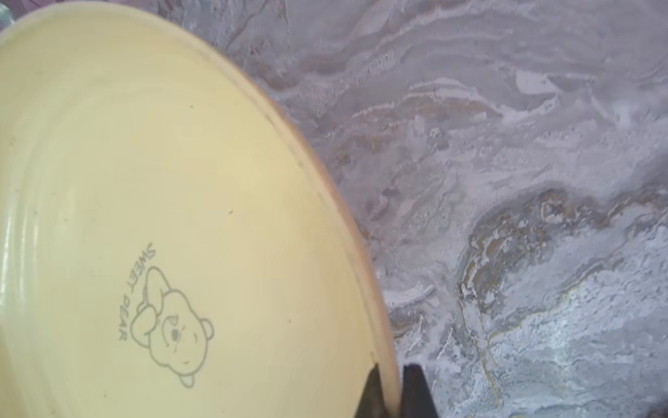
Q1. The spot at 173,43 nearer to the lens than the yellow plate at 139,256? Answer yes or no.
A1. yes

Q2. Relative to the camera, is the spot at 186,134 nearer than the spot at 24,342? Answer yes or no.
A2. yes

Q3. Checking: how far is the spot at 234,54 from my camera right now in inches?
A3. The camera is 15.3 inches from the spot at 234,54.

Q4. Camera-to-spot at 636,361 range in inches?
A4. About 8.7 inches from the camera.

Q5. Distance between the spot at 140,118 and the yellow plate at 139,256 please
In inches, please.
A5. Estimated: 1.9 inches.

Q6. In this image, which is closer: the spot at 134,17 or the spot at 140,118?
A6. the spot at 134,17

